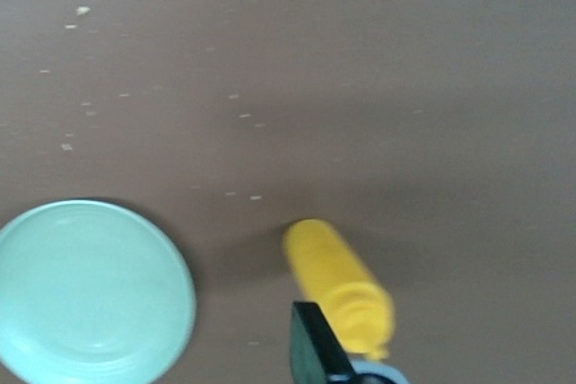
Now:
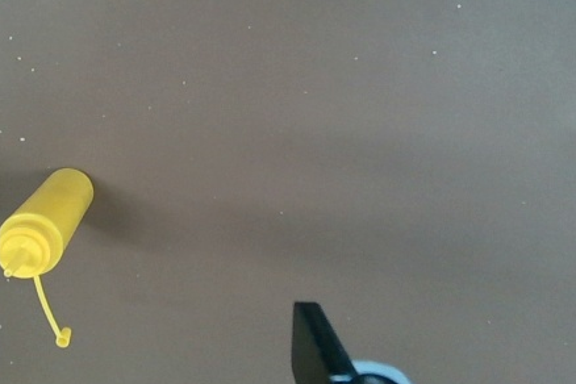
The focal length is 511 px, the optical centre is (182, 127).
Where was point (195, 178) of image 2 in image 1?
[440, 206]
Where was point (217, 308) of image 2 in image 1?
[477, 336]
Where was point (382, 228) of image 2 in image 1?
out of view
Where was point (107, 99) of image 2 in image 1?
[339, 141]
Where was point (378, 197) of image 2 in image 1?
out of view
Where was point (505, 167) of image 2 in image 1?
out of view
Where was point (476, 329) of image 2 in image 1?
out of view
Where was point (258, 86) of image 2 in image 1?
[495, 100]
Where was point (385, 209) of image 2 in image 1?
out of view
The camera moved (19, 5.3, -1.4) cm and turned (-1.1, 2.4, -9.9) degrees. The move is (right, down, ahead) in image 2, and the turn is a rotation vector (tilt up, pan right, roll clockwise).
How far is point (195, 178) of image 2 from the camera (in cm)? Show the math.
Same point in image 1: (440, 206)
Lens distortion: small
With the camera's turn undone = (440, 206) rotated by (1.1, -2.4, 9.9) degrees = (397, 235)
Parallax in x = 397 - 195 = 202 px
Pixels from centre = 397 - 182 = 215 px
Depth = (focal length × move right - pixels from centre × move ahead) / parallax = (511 × 19 - 215 × (-1.4)) / 202 = (9709 - (-301)) / 202 = 10010 / 202 = 49.6 cm
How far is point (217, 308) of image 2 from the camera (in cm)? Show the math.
Same point in image 1: (477, 336)
Lens distortion: small
With the camera's turn undone = (477, 336) rotated by (1.1, -2.4, 9.9) degrees = (409, 365)
Parallax in x = 409 - 217 = 192 px
Pixels from centre = 409 - 182 = 227 px
Depth = (focal length × move right - pixels from centre × move ahead) / parallax = (511 × 19 - 227 × (-1.4)) / 192 = (9709 - (-317.8)) / 192 = 10026.8 / 192 = 52.2 cm
